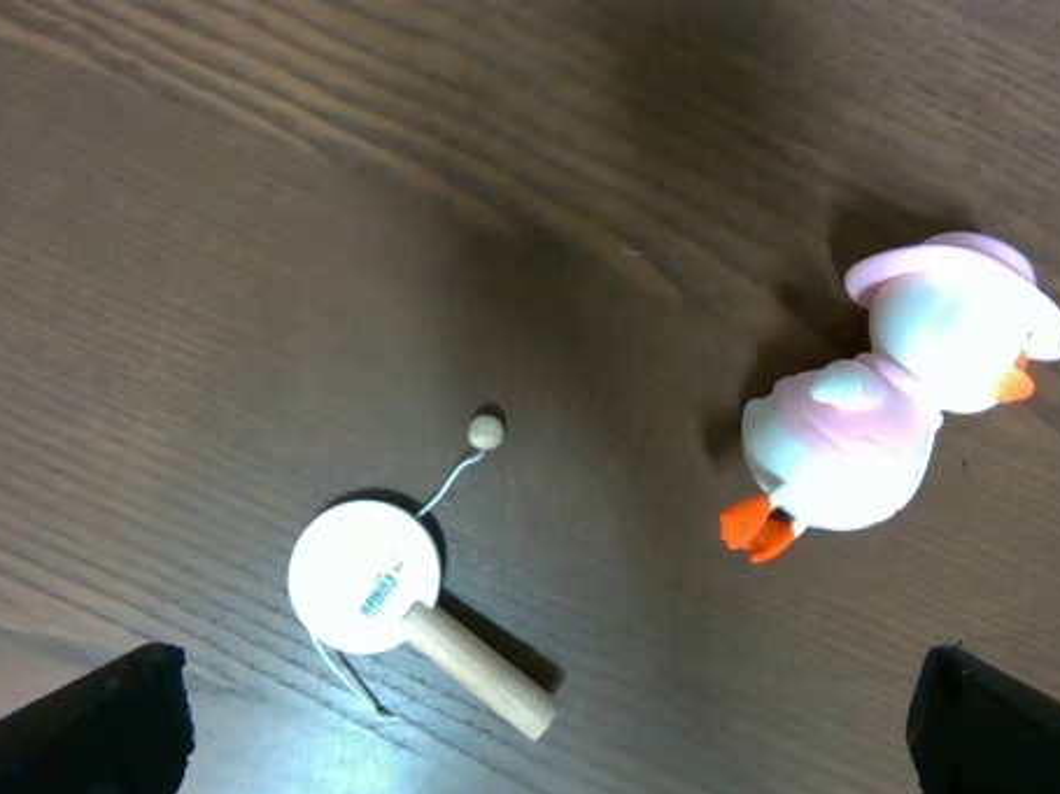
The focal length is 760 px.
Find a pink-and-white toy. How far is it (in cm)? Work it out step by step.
Position in the image: (842, 429)
Opposite edges: (723, 521), (1023, 259)
Span in the image = √((1023 - 723)² + (521 - 259)²) = 398 px
Physical span ≈ 11.5 cm
Depth = focal length × physical span / span in the image = 760 × 11.5 / 398 = 22.0 cm
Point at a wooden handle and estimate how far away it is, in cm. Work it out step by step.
Position in the image: (448, 643)
Opposite edges: (410, 613), (548, 724)
Span in the image = √((548 - 410)² + (724 - 613)²) = 177 px
Physical span ≈ 5.8 cm
Depth = focal length × physical span / span in the image = 760 × 5.8 / 177 = 24.9 cm
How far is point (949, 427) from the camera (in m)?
0.274
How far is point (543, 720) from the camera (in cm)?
24.7
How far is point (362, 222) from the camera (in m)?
0.265
